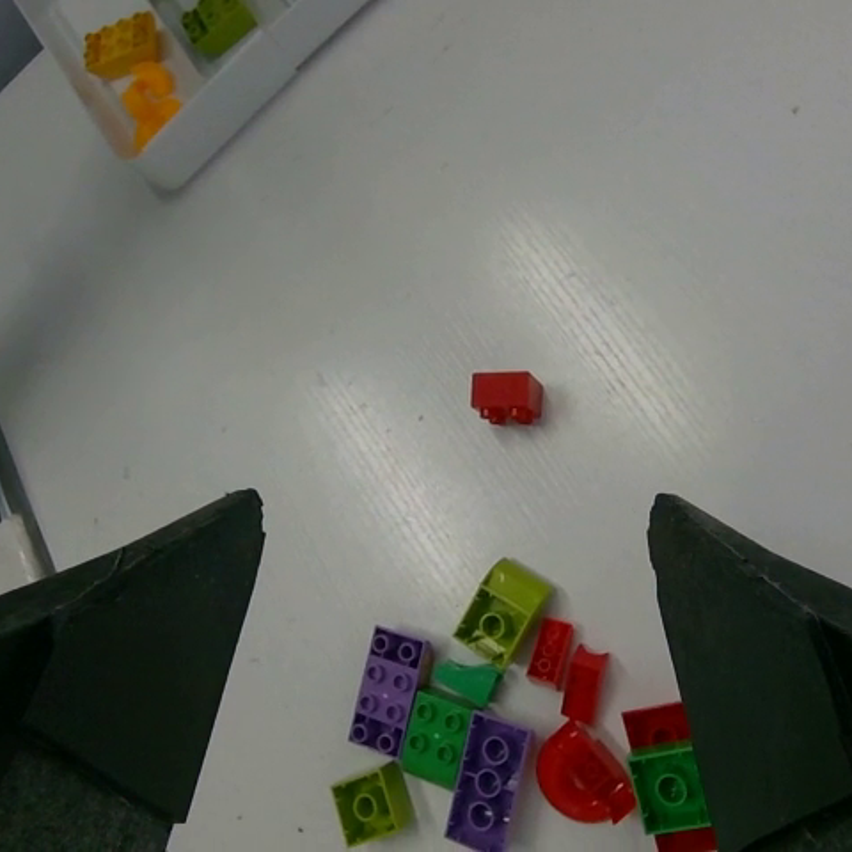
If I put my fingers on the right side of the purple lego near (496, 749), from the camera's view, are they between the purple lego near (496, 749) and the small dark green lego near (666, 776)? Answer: yes
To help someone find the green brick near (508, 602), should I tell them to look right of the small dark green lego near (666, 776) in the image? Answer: no
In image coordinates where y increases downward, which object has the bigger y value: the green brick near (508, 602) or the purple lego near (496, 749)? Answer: the purple lego
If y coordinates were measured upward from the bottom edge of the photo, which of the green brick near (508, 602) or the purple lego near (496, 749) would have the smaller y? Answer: the purple lego
